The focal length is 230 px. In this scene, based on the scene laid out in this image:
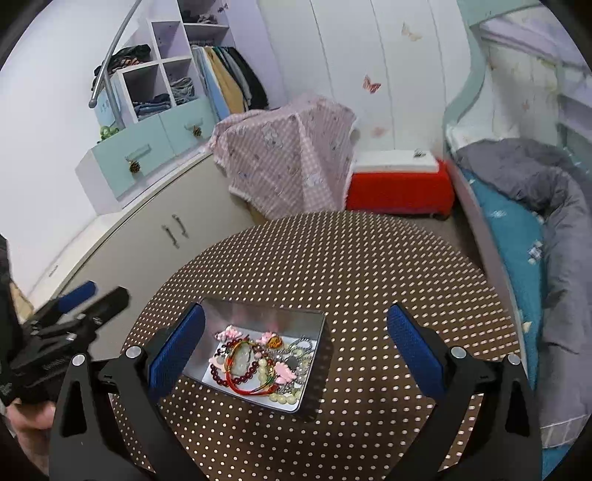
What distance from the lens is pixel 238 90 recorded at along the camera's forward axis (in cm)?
113.8

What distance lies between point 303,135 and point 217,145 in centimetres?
44.8

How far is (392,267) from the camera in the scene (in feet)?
0.956

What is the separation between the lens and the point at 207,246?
105.5 centimetres

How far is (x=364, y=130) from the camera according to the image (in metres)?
1.447

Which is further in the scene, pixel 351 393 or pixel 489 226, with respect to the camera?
pixel 489 226

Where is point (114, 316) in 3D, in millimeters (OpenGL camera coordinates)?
(-136, -57, -126)

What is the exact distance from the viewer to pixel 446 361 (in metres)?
0.062

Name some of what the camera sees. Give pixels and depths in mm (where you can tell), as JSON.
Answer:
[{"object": "silver metal tin", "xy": [259, 320], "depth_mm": 239}, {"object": "round brown polka-dot table", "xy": [351, 266], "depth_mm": 314}, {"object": "pink checked cloth", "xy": [292, 148], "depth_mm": 951}, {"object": "red box", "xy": [399, 185], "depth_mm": 1272}, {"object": "grey duvet", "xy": [547, 207]}]

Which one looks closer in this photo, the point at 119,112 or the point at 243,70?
the point at 119,112

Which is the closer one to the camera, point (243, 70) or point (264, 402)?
point (264, 402)

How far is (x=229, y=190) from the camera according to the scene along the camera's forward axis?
1.165 m

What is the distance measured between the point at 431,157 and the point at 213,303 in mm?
1532

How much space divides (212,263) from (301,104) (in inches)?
44.33

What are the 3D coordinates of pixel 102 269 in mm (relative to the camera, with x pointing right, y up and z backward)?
(-651, -96, -568)

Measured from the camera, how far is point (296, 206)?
1.119 m

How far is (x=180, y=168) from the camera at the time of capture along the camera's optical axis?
91.3 centimetres

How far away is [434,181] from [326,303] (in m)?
1.275
